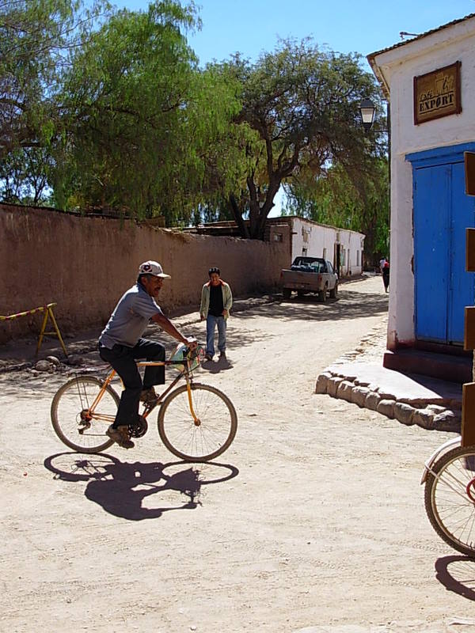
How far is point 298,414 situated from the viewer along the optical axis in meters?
8.09

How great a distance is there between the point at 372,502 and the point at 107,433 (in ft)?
7.59

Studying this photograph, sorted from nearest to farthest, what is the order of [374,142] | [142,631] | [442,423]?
[142,631] → [442,423] → [374,142]

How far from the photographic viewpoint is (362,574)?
3842mm

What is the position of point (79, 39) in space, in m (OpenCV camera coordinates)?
(-3.16, -5.53, 14.01)

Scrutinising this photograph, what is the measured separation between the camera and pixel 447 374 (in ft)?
27.7

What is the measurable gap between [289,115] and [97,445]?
22295 millimetres

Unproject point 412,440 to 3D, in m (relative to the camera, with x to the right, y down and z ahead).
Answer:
(1.72, 1.22, 6.89)

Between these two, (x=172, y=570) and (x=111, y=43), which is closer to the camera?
(x=172, y=570)

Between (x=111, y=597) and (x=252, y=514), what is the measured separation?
148cm

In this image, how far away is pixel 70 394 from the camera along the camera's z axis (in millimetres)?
6320

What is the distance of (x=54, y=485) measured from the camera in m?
5.48

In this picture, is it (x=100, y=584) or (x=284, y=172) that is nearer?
(x=100, y=584)

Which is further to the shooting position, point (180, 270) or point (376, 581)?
point (180, 270)

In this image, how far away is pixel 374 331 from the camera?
14.8 metres

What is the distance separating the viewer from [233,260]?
2502 cm

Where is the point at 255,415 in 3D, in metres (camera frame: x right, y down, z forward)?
(0.20, 1.14, 8.06)

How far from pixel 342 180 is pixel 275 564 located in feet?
86.5

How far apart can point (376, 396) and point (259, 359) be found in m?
4.38

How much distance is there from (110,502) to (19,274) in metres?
9.00

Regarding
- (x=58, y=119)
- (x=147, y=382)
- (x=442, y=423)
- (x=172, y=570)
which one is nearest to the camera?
(x=172, y=570)

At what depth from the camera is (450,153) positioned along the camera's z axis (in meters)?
8.56

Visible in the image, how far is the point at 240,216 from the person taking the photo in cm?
2950
